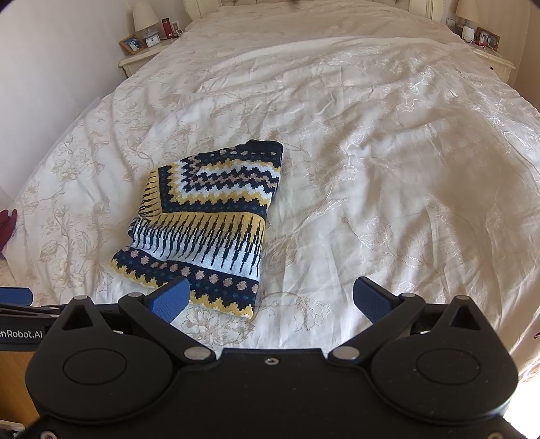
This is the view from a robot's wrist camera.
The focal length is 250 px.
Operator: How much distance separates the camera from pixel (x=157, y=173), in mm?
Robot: I'd say 431 mm.
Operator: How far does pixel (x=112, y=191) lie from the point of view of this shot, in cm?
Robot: Looks like 45.1 cm.
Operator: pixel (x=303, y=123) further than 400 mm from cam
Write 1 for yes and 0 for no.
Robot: 1
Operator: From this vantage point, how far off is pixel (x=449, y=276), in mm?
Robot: The camera is 293 mm from pixel (x=449, y=276).
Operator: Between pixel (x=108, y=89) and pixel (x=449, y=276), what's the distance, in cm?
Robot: 208.1 cm
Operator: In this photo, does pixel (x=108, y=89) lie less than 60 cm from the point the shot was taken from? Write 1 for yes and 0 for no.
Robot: 0
